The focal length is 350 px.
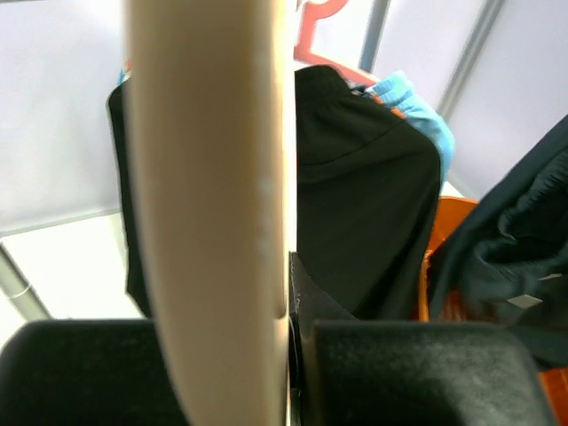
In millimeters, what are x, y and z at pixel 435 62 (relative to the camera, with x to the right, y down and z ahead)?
(381, -390, 871)

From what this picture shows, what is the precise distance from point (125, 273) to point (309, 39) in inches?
20.97

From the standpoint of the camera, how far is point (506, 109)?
837 millimetres

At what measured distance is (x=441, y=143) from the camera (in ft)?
1.287

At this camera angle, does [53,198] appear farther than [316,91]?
Yes

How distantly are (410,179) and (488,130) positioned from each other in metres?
0.714

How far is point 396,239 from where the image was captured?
1.297 feet

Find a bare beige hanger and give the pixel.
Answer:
[209, 177]

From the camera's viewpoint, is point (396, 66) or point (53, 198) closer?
point (53, 198)

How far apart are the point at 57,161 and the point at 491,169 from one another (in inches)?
40.20

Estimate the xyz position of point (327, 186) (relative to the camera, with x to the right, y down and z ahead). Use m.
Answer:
(0.044, -0.030, 0.356)

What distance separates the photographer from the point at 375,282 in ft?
1.464

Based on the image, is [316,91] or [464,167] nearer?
[316,91]

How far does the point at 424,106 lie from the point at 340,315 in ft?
1.234

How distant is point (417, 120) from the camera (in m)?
0.393

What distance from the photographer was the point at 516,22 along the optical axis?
77.1 cm

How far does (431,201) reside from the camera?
0.356 m

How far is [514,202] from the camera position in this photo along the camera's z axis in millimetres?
404
